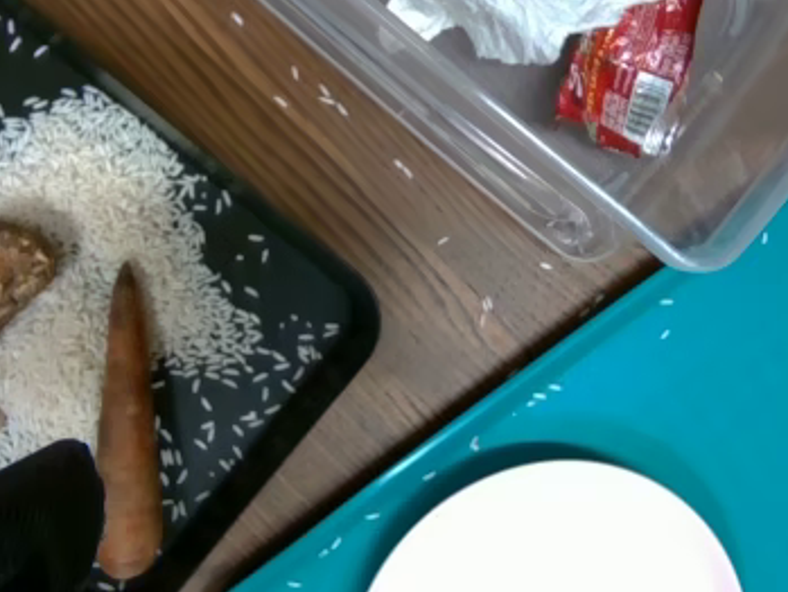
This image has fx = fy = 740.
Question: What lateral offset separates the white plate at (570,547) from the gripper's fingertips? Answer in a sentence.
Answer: It comes to 0.054 m right.

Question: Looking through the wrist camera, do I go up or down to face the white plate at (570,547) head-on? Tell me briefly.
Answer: Looks like down.

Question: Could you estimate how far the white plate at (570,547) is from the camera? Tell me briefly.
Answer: Roughly 0.340 m from the viewpoint.

